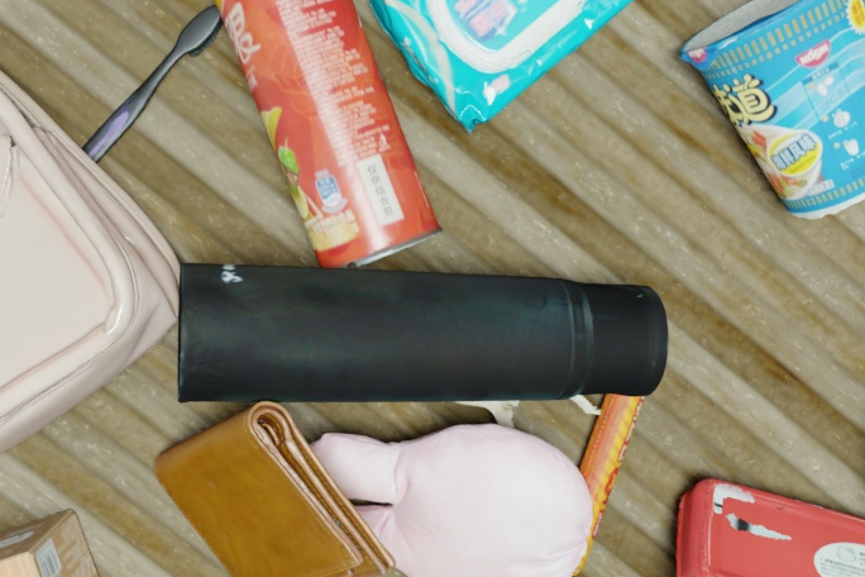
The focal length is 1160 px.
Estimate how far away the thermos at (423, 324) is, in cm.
59.6
